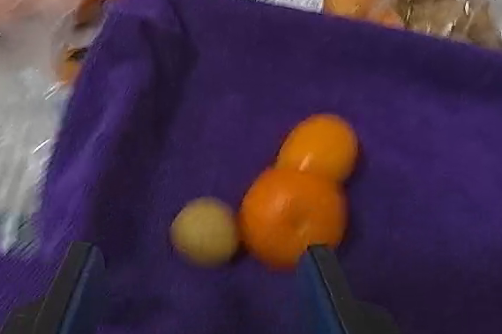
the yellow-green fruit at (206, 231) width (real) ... 25 millimetres.
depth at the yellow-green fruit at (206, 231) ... 195 millimetres.
